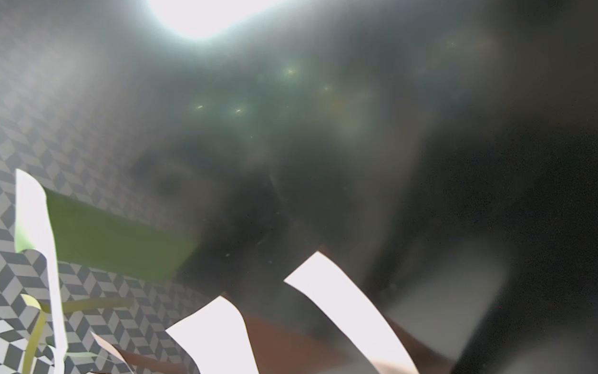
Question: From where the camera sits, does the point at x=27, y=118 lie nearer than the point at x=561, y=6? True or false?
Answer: False.

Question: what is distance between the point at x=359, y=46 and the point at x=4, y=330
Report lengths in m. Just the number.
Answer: 0.651

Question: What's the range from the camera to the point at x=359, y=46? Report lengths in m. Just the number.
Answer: 0.053

